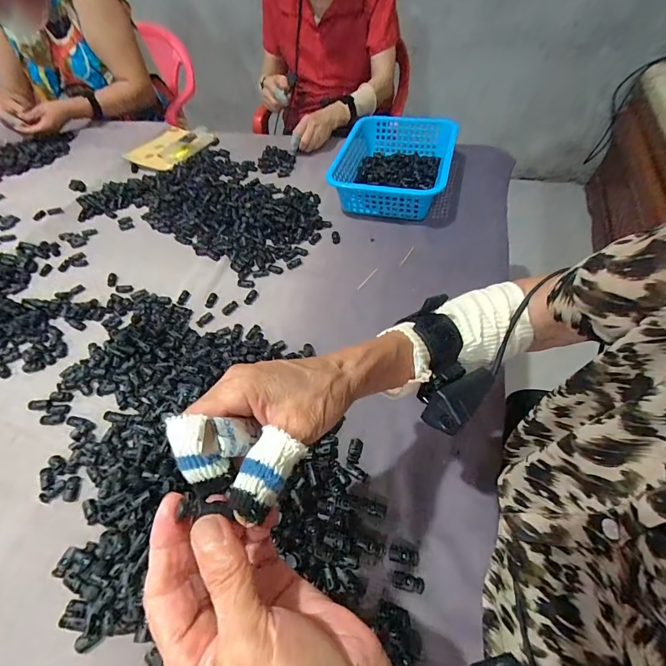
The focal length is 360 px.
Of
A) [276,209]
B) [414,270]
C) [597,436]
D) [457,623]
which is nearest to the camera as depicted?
[597,436]

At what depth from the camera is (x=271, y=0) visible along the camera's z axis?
0.92 meters

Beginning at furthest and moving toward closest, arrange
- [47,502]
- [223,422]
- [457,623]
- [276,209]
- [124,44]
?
[124,44] > [276,209] > [47,502] > [457,623] > [223,422]

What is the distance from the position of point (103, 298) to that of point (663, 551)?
0.74m

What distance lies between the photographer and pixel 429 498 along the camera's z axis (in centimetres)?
39.8

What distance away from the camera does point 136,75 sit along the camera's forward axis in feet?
3.62

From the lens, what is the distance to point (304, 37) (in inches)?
39.15

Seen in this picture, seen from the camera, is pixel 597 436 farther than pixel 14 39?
No

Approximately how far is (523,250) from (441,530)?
1792mm

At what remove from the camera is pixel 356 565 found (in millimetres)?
362

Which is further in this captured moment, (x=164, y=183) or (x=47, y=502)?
(x=164, y=183)

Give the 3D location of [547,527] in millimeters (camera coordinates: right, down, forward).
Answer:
(181, 164, 306)

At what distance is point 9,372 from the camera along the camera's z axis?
0.55 metres

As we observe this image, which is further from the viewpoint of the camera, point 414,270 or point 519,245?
point 519,245

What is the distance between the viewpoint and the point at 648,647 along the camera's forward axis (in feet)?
0.67

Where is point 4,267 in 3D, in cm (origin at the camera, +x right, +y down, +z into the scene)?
(-62.3, -12.3, 68.7)

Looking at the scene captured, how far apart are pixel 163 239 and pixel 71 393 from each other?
35.6 cm

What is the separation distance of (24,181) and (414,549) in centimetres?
115.1

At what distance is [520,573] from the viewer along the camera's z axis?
31.5 centimetres

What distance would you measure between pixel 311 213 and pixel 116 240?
0.40m

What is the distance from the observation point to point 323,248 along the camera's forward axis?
0.68m

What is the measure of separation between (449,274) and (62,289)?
697 millimetres

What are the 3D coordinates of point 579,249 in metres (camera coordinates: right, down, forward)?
(1.236, -0.420, 1.820)
